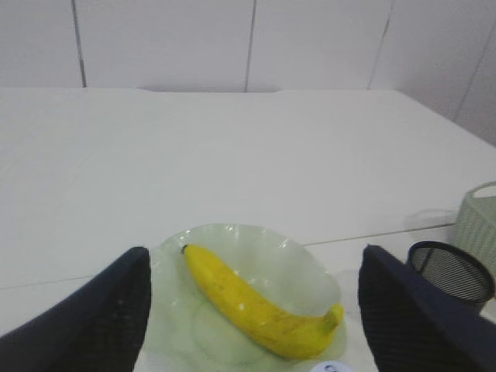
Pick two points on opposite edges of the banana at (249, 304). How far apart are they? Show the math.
Actual size ≈ 15.7 cm
Endpoints: (196, 282), (332, 339)
Size in the image = sqrt((332 - 196)^2 + (339 - 282)^2) = 147 px
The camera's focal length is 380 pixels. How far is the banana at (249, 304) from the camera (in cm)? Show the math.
Distance from the camera = focal length * actual size / size in the image = 380 * 15.7 / 147 = 40.6 cm
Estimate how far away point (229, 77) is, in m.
1.008
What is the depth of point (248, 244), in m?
0.477
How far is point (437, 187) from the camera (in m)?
0.733
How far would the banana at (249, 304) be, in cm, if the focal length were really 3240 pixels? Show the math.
Distance from the camera = focal length * actual size / size in the image = 3240 * 15.7 / 147 = 346.0 cm
